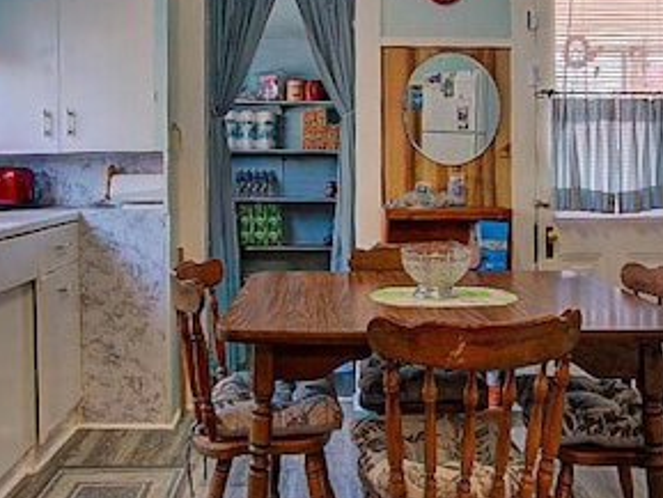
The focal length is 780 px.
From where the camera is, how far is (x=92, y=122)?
3454 mm

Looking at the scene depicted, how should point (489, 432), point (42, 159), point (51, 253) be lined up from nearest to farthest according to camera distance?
point (489, 432) → point (51, 253) → point (42, 159)

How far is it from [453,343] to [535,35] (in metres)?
2.56

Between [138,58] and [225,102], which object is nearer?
[138,58]

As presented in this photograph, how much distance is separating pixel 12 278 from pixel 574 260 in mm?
2485

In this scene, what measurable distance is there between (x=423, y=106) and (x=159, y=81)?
123 centimetres

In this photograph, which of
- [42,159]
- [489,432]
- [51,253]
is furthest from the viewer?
[42,159]

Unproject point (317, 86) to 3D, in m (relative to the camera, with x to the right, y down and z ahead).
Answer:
(-0.09, -1.12, 5.27)

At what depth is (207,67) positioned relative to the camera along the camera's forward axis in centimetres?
369

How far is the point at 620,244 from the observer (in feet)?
12.2

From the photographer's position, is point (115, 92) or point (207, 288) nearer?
point (207, 288)

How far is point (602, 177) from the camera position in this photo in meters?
3.64

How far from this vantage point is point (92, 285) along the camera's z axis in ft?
11.4

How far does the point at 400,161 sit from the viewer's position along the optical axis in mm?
3716

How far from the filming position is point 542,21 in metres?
3.63

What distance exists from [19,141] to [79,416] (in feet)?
4.09

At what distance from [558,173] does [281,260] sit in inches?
93.0

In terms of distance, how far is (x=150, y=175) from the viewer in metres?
3.63

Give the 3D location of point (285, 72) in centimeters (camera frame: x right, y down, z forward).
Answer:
(-32, -124, 538)

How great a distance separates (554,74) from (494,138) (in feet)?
1.36

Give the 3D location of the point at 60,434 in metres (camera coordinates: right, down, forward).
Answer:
(-1.13, 0.77, 3.35)

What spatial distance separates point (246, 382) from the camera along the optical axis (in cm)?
238
